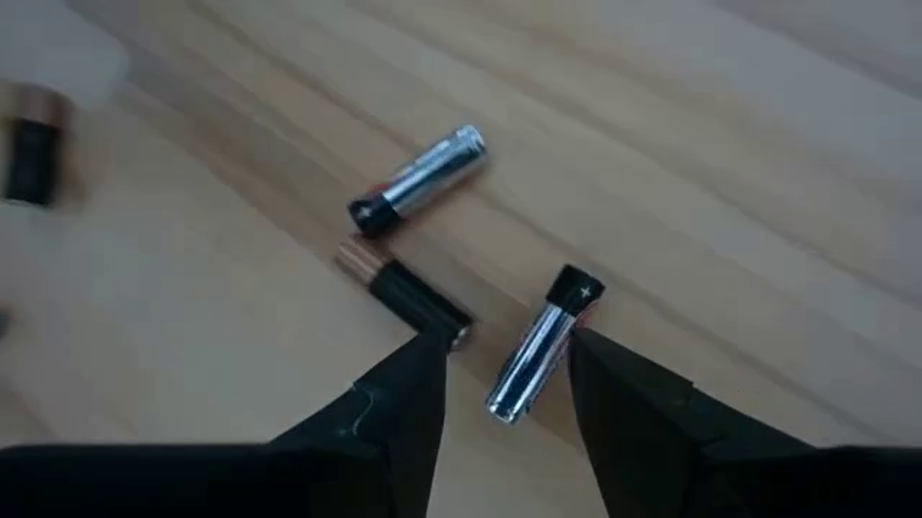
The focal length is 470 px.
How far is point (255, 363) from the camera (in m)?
0.162
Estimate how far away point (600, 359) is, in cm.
8.5
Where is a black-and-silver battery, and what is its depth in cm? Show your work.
Location: (578, 288)
Opposite edges: (500, 418), (586, 273)
Size in the image = √((586 - 500)² + (418 - 273)²) = 169 px
True size ≈ 4.9 cm
Distance = focal length · true size / size in the image = 470 · 4.9 / 169 = 13.6 cm
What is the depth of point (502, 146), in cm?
15.5
